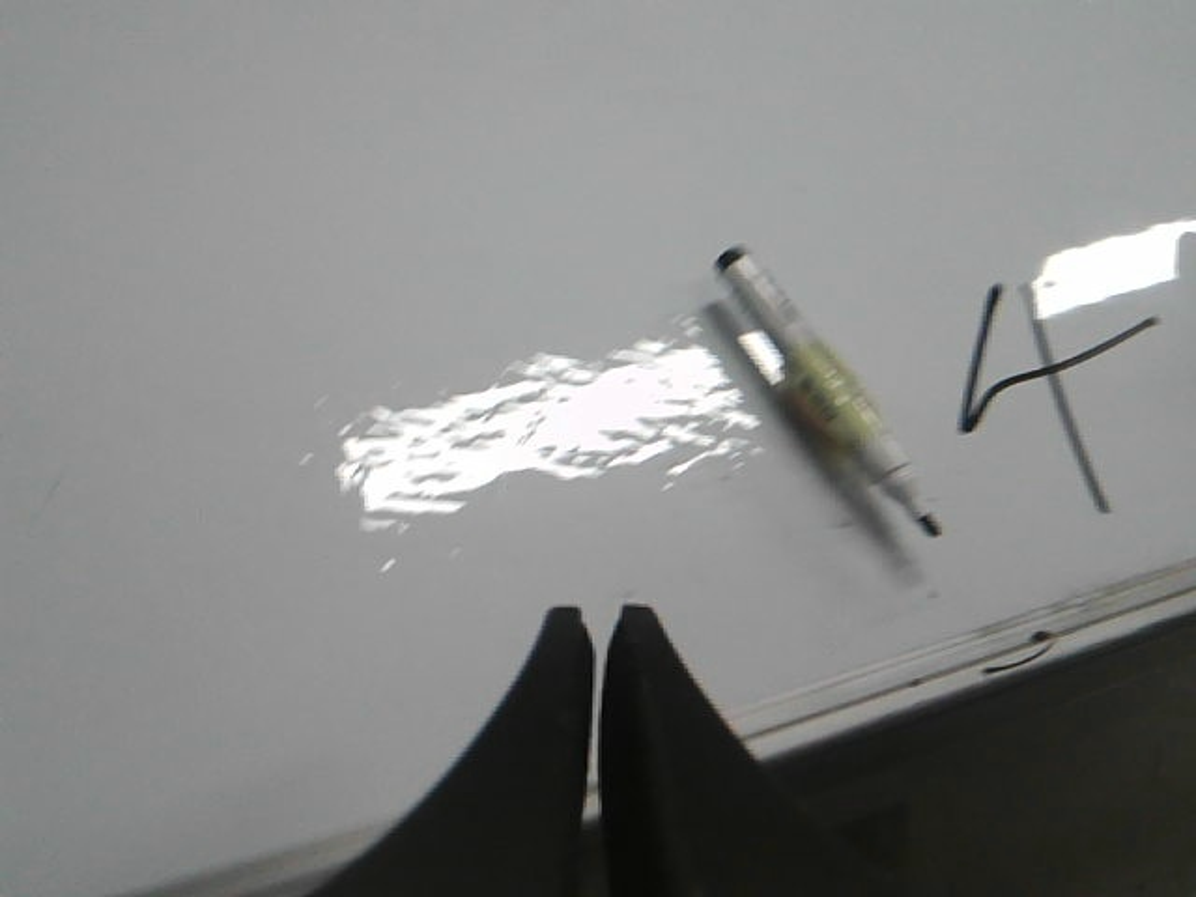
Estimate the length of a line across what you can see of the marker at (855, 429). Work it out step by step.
True size ≈ 12.6 cm
Endpoints: (716, 267), (941, 529)
Apparent size = sqrt((941 - 716)^2 + (529 - 267)^2) = 345 px
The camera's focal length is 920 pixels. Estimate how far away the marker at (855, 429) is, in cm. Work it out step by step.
Depth = focal length * true size / apparent size = 920 * 12.6 / 345 = 33.6 cm
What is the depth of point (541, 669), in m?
0.094
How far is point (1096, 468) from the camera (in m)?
0.360
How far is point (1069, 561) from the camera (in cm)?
33.6
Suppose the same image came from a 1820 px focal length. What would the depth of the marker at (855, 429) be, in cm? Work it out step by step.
Depth = focal length * true size / apparent size = 1820 * 12.6 / 345 = 66.5 cm
